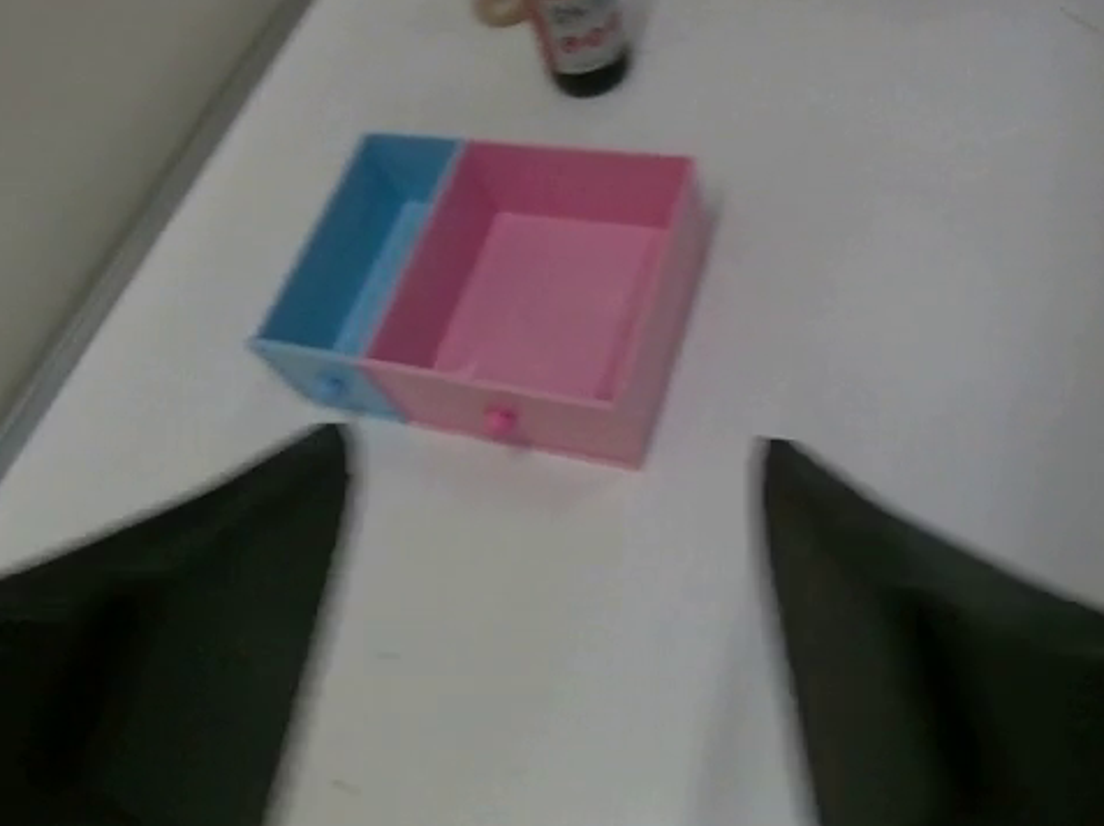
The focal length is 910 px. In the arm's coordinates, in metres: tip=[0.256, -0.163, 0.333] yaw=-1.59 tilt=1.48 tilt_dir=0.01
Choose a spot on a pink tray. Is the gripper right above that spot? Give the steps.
Pink tray: at (531, 329)
Where the gripper would land: (746, 775)
Gap right in the image ≈ -0.110 m
Gap up in the image ≈ 0.256 m
Image right, in the arm's axes = (cos(yaw), sin(yaw)) = (cos(-1.59), sin(-1.59)) = (-0.019, -1.000)
Image up, in the arm's axes = (-sin(yaw), cos(yaw)) = (1.000, -0.019)
Move = gap right × image right + gap up × image up = -0.110 × (-0.019, -1.000) + 0.256 × (1.000, -0.019) = (0.258, 0.105) m
New position = tip + move = (0.256, -0.163) + (0.258, 0.105) = (0.514, -0.058) m
Distance to move = √(0.258² + 0.105²) = 0.279 m
Lined up (within 0.02 m)? 0.279 ≥ 0.02, so no
